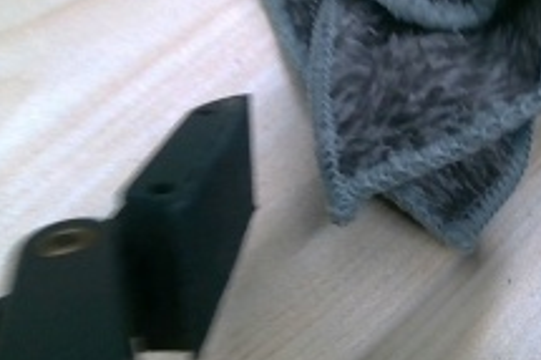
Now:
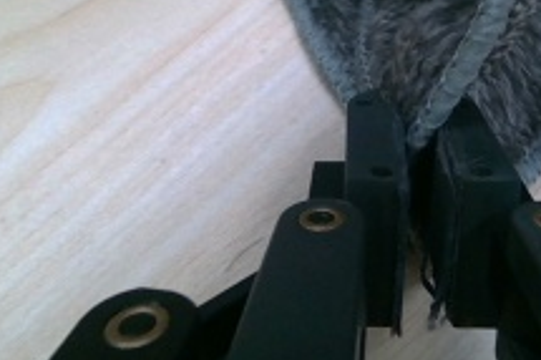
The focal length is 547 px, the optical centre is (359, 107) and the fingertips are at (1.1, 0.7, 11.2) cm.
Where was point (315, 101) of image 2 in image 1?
[287, 111]
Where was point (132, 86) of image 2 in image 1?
[110, 89]
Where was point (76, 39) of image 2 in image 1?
[56, 40]
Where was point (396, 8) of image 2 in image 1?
[368, 34]
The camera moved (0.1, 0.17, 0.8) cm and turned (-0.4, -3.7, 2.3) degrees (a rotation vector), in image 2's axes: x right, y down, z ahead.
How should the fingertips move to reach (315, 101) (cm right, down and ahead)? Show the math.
In image 1: (287, 111)
Lens distortion: small
Without the rotation = (287, 111) rotated by (0.4, 3.7, -2.3) degrees = (323, 109)
Parallax in x = 323 - 315 = 8 px, too small to triangulate
Depth by eye: about 11.7 cm
Right of the camera = (x - centre x) * depth / focal length = (315 - 359) * 11.7 / 547 = -0.9 cm
Down from the camera = (y - centre y) * depth / focal length = (101 - 107) * 11.7 / 547 = -0.1 cm
From the fingertips = (right, down, depth) - fingertips = (-0.9, -0.1, 11.7) - (1.1, 0.7, 11.2) = (-2.0, -0.8, 0.5) cm
Between the fingers? maybe
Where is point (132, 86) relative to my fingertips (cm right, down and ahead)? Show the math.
In image 1: (110, 89)
Lens distortion: small
Without the rotation = (110, 89) rotated by (0.4, 3.7, -2.3) degrees = (151, 95)
Parallax in x = 151 - 132 = 19 px
Pixels from centre = 151 - 359 = -208 px
Depth = (focal length * move right - pixels from centre * move ahead) / parallax = (547 * 0.1 - (-208) * 0.8) / 19 = (54.7 - (-166.4)) / 19 = 221.1 / 19 = 11.6 cm
Right of the camera = (x - centre x) * depth / focal length = (132 - 359) * 11.6 / 547 = -4.8 cm
Down from the camera = (y - centre y) * depth / focal length = (86 - 107) * 11.6 / 547 = -0.4 cm
From the fingertips = (right, down, depth) - fingertips = (-4.8, -0.4, 11.6) - (1.1, 0.7, 11.2) = (-5.9, -1.1, 0.4) cm
Between the fingers? no
